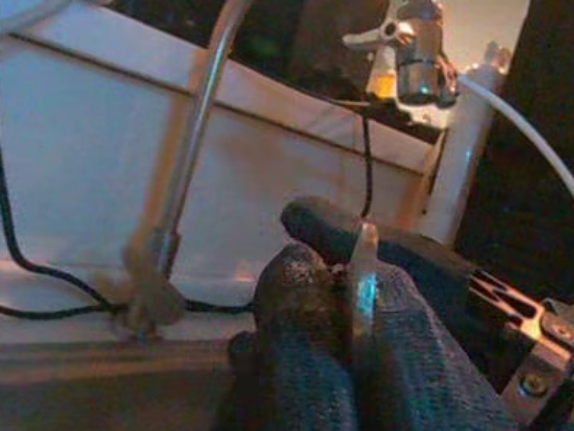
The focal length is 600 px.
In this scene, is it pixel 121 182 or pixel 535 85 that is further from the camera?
pixel 535 85

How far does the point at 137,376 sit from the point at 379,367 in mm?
383

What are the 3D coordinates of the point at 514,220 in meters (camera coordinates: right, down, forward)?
(0.227, 0.006, 0.584)

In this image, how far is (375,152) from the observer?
65.5 centimetres

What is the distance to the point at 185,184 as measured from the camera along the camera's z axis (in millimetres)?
456

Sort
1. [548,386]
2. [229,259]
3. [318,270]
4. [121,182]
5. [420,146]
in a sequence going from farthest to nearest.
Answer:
[420,146]
[229,259]
[121,182]
[548,386]
[318,270]

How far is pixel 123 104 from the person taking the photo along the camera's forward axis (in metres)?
0.460

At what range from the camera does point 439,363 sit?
0.216ft

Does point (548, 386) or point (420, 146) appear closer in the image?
point (548, 386)

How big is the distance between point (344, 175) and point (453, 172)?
0.378ft

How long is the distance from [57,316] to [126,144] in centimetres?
14.3

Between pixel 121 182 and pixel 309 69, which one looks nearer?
pixel 121 182

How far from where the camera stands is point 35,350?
1.277 feet

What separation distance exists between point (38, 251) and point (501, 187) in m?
0.437

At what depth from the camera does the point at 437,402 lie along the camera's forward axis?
62mm

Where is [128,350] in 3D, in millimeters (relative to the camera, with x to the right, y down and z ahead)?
(-117, 101, 435)

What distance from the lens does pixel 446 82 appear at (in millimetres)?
340

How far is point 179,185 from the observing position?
1.491 feet

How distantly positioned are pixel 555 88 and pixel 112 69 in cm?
40.7

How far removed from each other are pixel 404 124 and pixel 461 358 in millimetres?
643

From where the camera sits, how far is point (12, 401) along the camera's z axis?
35.5 centimetres

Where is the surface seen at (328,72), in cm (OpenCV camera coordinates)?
(4.6, -15.5, 64.8)

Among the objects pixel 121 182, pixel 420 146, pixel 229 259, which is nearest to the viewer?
pixel 121 182
